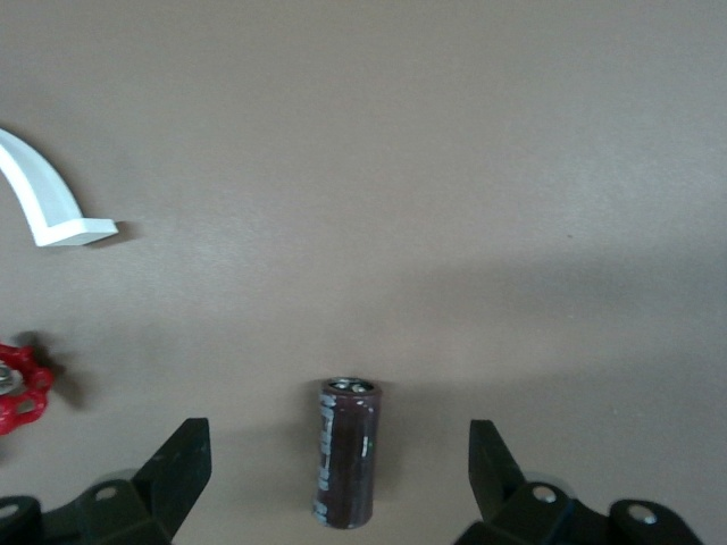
depth to the dark brown electrolytic capacitor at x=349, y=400 (cm) ... 19
